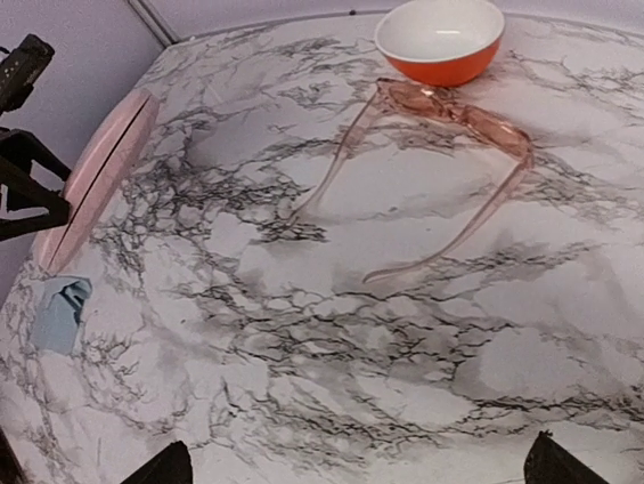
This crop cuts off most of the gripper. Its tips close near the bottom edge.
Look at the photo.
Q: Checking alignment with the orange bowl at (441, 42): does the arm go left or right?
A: right
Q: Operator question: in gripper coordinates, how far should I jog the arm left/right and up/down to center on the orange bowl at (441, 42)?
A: right 84 mm, then up 141 mm
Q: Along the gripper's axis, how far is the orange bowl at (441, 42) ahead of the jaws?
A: around 331 mm
